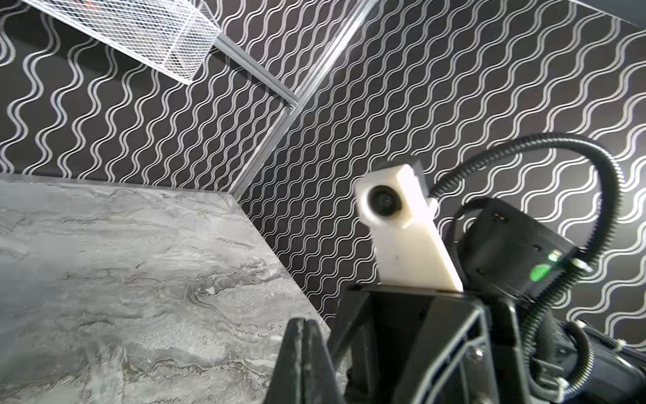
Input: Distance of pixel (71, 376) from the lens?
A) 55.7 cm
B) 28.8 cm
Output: B
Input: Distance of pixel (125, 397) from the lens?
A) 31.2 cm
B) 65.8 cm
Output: A
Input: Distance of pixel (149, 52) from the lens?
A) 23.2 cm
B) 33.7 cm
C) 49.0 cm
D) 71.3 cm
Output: B
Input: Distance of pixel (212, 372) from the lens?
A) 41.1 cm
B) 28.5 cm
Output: A
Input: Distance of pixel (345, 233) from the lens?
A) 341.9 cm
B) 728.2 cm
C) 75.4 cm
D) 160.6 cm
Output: C
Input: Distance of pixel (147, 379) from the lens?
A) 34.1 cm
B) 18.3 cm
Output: A
